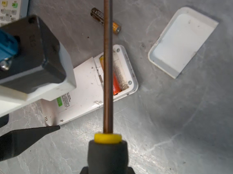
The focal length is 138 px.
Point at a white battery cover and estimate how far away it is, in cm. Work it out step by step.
Location: (183, 40)
Opposite edges: (164, 28), (197, 51)
Apparent span = √((197 − 164)² + (51 − 28)²) = 40 px
Physical span ≈ 3.8 cm
Distance from the camera = focal length × physical span ÷ apparent span = 138 × 3.8 ÷ 40 = 13.1 cm
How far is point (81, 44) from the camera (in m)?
0.186
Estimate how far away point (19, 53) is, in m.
0.070
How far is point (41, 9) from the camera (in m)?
0.215
